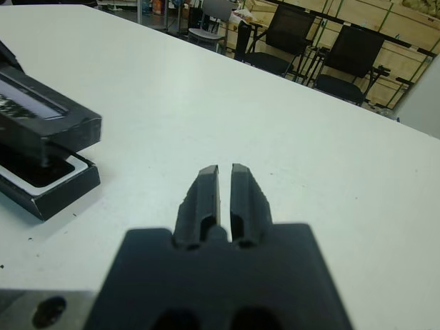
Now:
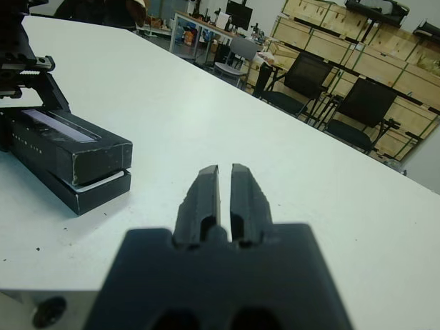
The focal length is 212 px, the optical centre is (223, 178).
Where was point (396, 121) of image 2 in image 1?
[386, 67]
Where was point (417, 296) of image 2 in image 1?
[424, 247]
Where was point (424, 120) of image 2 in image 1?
[414, 63]
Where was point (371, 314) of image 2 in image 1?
[378, 274]
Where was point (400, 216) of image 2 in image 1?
[399, 166]
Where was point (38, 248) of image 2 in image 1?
[2, 266]
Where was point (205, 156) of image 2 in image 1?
[184, 133]
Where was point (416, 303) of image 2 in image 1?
[423, 255]
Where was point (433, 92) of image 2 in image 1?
[420, 32]
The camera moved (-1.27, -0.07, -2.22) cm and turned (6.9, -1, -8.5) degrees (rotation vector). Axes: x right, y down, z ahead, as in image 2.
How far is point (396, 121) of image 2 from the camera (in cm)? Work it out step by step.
Match in image 1: (386, 67)
Lens distortion: small
With the camera's turn undone = (386, 67) rotated by (-6.9, 1, 8.5) degrees = (396, 121)
Shift in x = 396 - 396 = 0 px, too small to triangulate
Depth by eye ~ 210.6 cm
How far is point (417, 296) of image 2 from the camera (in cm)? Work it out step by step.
Match in image 1: (424, 247)
Lens distortion: too large to triangulate
Depth by eye ~ 21.7 cm
